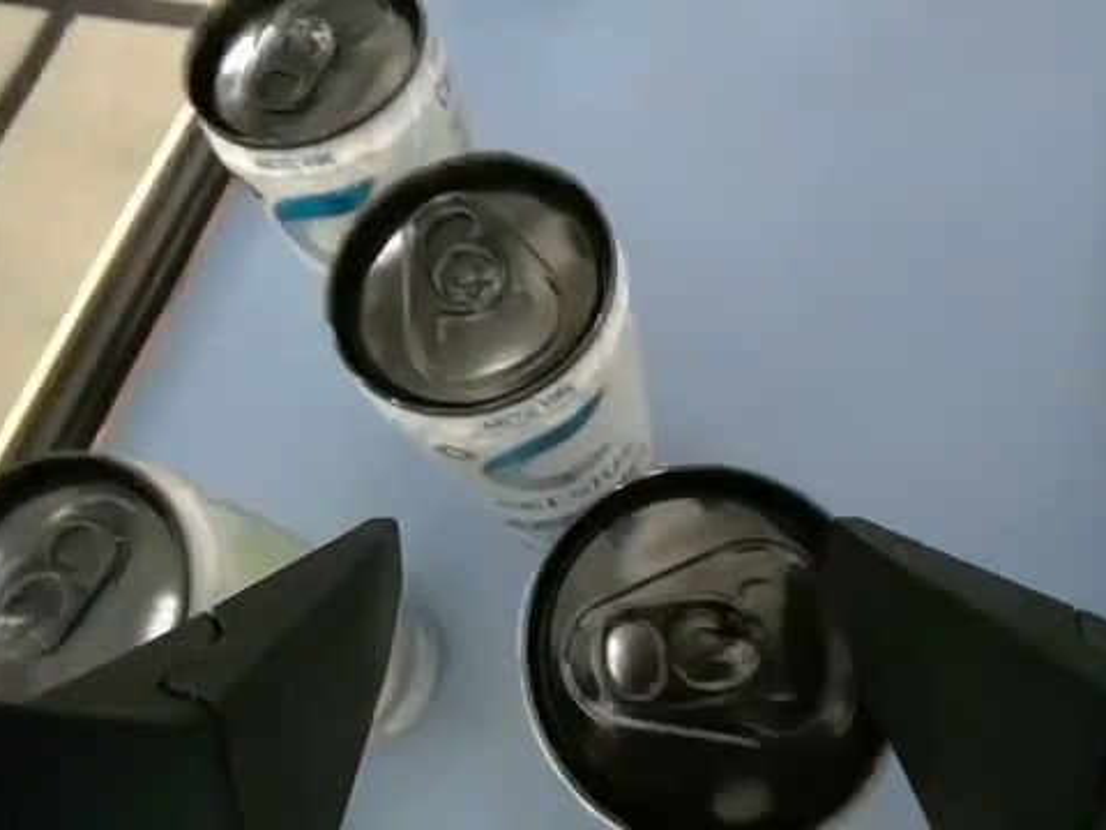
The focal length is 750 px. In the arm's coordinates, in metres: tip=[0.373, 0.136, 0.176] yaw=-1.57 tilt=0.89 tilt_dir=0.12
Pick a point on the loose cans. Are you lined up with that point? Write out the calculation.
Loose cans: at (473, 287)
Going straight down, the gripper lands at: (618, 565)
Error right in the picture: about -0.024 m
Error up in the picture: about 0.052 m
Picture right, in the arm's axes = (cos(yaw), sin(yaw)) = (cos(-1.57), sin(-1.57)) = (0.001, -1.000)
Picture up, in the arm's axes = (-sin(yaw), cos(yaw)) = (1.000, 0.001)
Move = error right * picture right + error up * picture up = -0.024 * (0.001, -1.000) + 0.052 * (1.000, 0.001) = (0.052, 0.024) m
New position = tip + move = (0.373, 0.136) + (0.052, 0.024) = (0.425, 0.160) m
Distance to move = sqrt(0.052^2 + 0.024^2) = 0.057 m
Lined up (within 0.02 m)? 0.057 >= 0.02, so no
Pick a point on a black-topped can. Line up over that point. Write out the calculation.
Black-topped can: at (690, 646)
Going straight down, the gripper lands at: (618, 565)
Error right in the picture: about 0.010 m
Error up in the picture: about -0.012 m
Picture right, in the arm's axes = (cos(yaw), sin(yaw)) = (cos(-1.57), sin(-1.57)) = (0.001, -1.000)
Picture up, in the arm's axes = (-sin(yaw), cos(yaw)) = (1.000, 0.001)
Move = error right * picture right + error up * picture up = 0.010 * (0.001, -1.000) + (-0.012) * (1.000, 0.001) = (-0.012, -0.010) m
New position = tip + move = (0.373, 0.136) + (-0.012, -0.010) = (0.361, 0.126) m
Distance to move = sqrt((-0.012)^2 + (-0.010)^2) = 0.016 m
Lined up already (within 0.02 m)? 0.016 < 0.02, so yes
